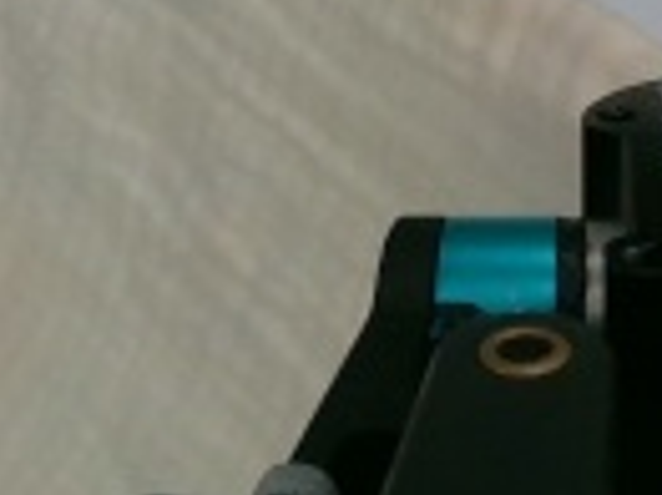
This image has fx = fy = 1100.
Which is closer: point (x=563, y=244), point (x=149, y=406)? The closer one is point (x=563, y=244).
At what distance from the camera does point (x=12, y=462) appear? The depth is 219 millimetres.
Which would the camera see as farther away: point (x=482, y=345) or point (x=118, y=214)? The more distant is point (x=118, y=214).
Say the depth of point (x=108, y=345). Maybe 224 millimetres.
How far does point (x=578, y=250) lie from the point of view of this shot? It's about 86 millimetres away.
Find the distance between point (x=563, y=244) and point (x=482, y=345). approx 17 millimetres
